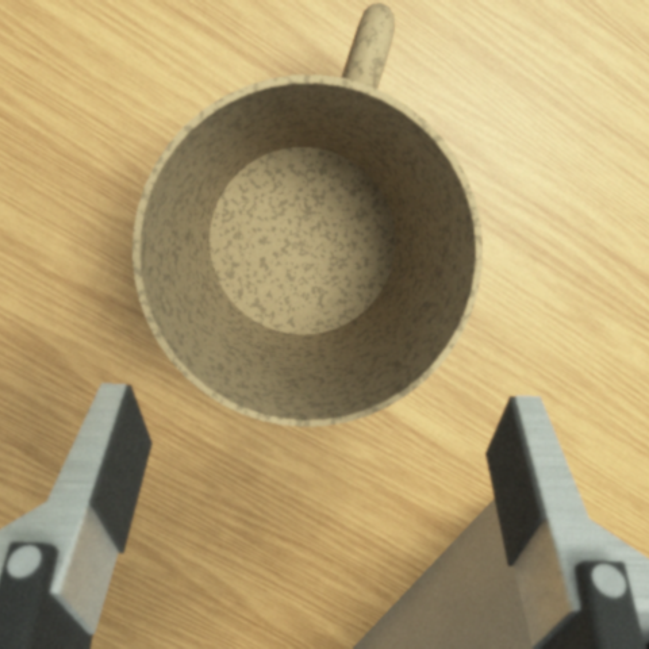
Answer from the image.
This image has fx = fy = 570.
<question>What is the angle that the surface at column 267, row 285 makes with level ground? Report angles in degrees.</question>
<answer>0</answer>
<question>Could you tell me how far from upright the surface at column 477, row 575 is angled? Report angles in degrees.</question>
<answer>0</answer>
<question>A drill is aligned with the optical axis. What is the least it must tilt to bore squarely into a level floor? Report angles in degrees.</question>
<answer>12</answer>
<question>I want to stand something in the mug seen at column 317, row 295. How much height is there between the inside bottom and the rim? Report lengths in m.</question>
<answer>0.08</answer>
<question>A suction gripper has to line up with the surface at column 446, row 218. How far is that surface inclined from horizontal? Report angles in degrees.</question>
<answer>86</answer>
